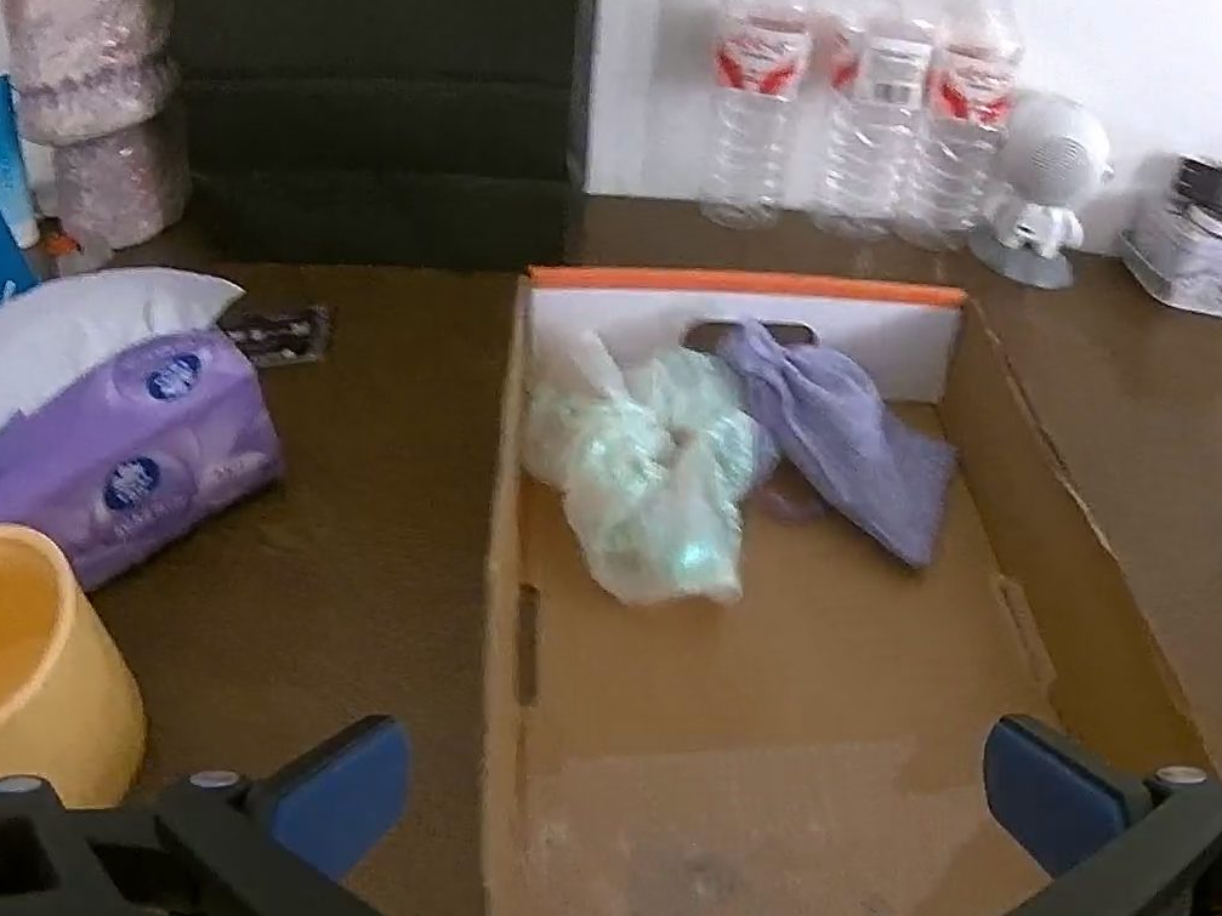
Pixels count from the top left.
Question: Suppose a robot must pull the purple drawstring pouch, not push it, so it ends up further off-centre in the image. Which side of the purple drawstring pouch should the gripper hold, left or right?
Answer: right

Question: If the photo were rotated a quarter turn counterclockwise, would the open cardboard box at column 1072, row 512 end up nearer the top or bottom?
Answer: top

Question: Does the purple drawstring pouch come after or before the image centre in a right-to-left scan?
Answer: before

